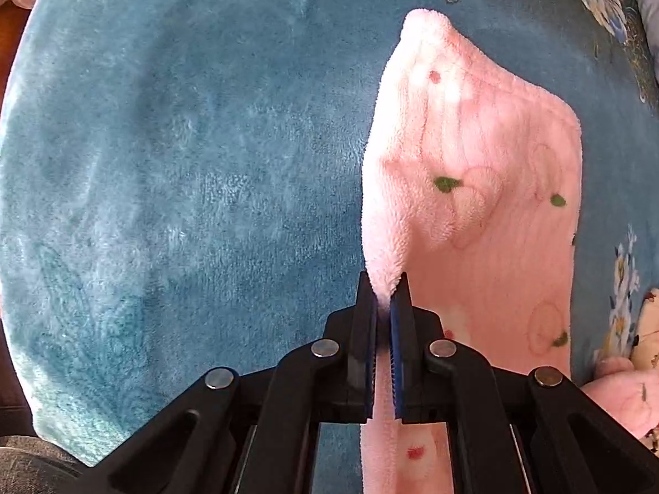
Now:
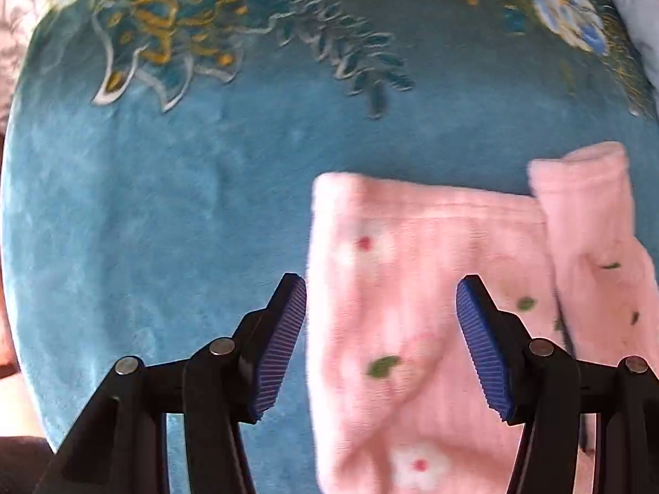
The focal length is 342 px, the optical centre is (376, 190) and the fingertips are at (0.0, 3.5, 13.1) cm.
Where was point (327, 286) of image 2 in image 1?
[399, 94]
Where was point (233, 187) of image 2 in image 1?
[320, 7]
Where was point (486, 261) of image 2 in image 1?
[534, 142]
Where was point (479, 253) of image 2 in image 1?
[528, 130]
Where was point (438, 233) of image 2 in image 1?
[496, 98]
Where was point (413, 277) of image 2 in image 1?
[472, 124]
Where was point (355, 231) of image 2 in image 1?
[431, 61]
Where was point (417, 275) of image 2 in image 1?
[476, 124]
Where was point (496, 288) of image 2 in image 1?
[538, 171]
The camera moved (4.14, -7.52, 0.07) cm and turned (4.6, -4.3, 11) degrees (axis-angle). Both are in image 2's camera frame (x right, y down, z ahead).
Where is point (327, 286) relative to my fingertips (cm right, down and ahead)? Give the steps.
Match in image 1: (399, 94)
Lens distortion: small
Without the rotation = (399, 94) rotated by (-4.6, 4.3, -11) degrees = (408, 117)
Disparity in y = 117 - 286 = -169 px
Pixels from centre = 117 - 190 = -73 px
Depth = (focal length * move down - pixels from centre * move ahead) / disparity = (342 * (-7.52) - (-73) * 0.07) / (-169) = (-2571.84 - (-5.11)) / (-169) = -2566.73 / (-169) = 15.2 cm
Right of the camera: about -2.3 cm
Down from the camera: about 4.4 cm
From the fingertips = (right, down, depth) - fingertips = (-2.3, 4.4, 15.2) - (0.0, 3.5, 13.1) = (-2.3, 0.9, 2.1) cm
If I closed now, would that point be between the fingertips? no
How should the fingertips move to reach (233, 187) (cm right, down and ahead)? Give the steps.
Match in image 1: (320, 7)
Lens distortion: too large to triangulate
Depth by eye: about 16.6 cm
Right of the camera: about -7.4 cm
Down from the camera: about -0.1 cm
From the fingertips = (right, down, depth) - fingertips = (-7.4, -0.1, 16.6) - (0.0, 3.5, 13.1) = (-7.4, -3.6, 3.5) cm
If I closed now, would that point be between the fingertips? no
